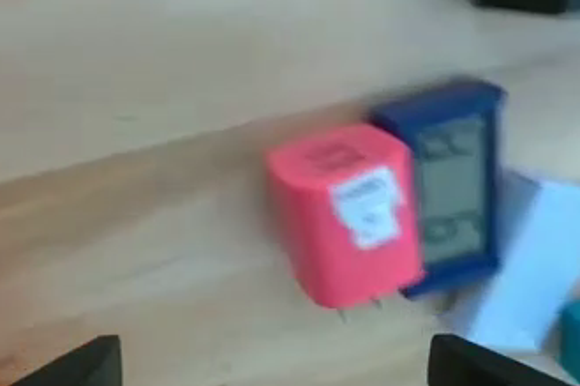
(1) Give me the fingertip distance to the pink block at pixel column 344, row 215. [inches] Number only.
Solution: 1.8
